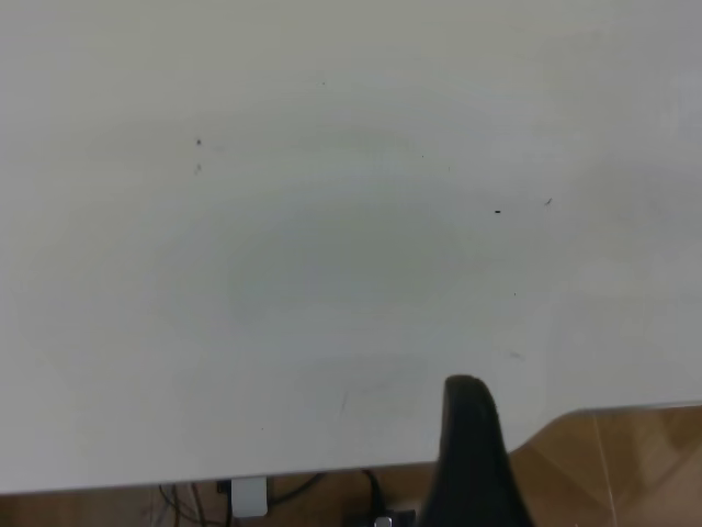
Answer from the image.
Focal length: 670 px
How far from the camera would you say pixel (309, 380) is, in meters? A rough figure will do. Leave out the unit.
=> 0.42
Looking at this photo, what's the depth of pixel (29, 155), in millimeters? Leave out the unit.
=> 469
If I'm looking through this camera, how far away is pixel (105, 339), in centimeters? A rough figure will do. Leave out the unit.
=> 43
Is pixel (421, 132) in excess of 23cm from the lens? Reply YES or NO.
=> YES
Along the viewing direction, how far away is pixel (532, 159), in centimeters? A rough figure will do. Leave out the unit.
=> 47
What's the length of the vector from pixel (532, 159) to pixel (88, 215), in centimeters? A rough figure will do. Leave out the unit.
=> 30
